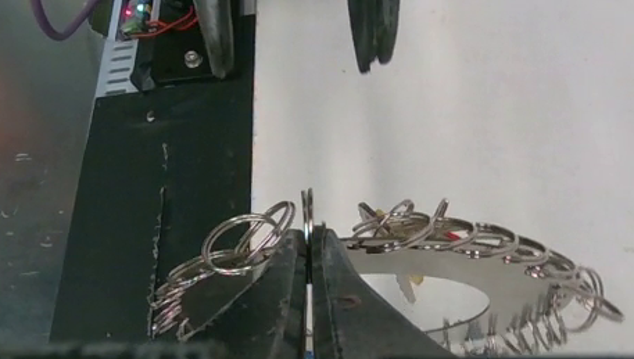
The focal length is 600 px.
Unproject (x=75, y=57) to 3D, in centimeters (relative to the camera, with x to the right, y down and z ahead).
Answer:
(-19.9, -10.1, 49.1)

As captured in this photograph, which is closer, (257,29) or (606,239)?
(606,239)

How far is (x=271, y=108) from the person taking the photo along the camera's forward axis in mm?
435

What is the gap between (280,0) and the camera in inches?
19.12

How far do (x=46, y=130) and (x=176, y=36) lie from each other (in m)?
0.124

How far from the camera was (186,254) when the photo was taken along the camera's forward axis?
0.389 metres

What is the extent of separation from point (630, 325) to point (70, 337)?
33.0 cm

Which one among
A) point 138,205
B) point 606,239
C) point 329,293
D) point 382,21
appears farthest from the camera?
point 138,205

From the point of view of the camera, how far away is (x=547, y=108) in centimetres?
40.1

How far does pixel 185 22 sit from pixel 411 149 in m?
0.215

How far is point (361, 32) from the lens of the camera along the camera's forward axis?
14.5cm

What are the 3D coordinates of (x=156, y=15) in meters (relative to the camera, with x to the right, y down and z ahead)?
(-0.134, -0.136, 0.496)

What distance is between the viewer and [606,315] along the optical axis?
0.325 m

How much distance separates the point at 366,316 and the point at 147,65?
41.9 centimetres

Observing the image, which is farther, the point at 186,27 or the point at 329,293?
the point at 186,27

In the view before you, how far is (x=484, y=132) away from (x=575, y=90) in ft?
0.228

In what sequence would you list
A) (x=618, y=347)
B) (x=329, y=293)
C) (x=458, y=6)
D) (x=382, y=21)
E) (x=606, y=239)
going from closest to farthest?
(x=329, y=293), (x=382, y=21), (x=618, y=347), (x=606, y=239), (x=458, y=6)

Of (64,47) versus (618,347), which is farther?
(64,47)

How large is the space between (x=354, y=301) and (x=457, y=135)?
322 millimetres

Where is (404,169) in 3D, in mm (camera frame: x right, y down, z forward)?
(57, -6, 395)

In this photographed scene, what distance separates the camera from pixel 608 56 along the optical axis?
41.4 cm

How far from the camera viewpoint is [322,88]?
1.435ft

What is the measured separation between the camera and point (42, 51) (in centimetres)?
49.8
